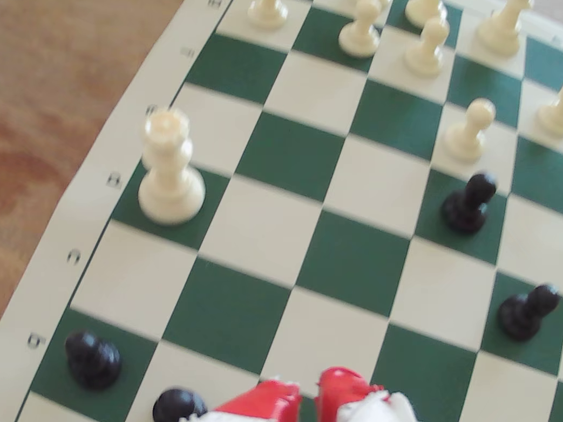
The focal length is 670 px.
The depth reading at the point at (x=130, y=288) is 22.8 centimeters.
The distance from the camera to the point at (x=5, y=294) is 22.3 centimeters.
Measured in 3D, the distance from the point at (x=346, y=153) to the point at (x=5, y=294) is 14.1 centimeters.
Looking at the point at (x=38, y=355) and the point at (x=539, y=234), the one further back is the point at (x=539, y=234).
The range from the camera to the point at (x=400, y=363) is 22.6 centimeters.
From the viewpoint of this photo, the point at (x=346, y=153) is 26.0 centimeters away.
